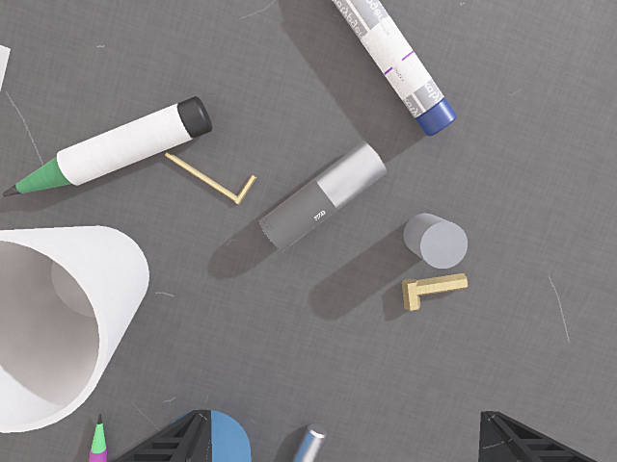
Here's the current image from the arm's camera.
the depth at the hex key at pixel [212, 182], in centimeters? Roughly is fine.
24
the depth at the cup at pixel [62, 317], in centimeters? Roughly is fine.
24
the depth at the battery at pixel [323, 196], in centimeters? Roughly is fine.
23
the depth at the marker at pixel [120, 147], in centimeters? Roughly is fine.
22
the depth at the spot at [601, 82], in centimeters? Roughly is fine.
24
the depth at the cylinder at pixel [436, 240], in centimeters? Roughly is fine.
22
How far is the battery at pixel [323, 196] located from the marker at pixel [120, 147], in centimeters? Roughly is fine.
10
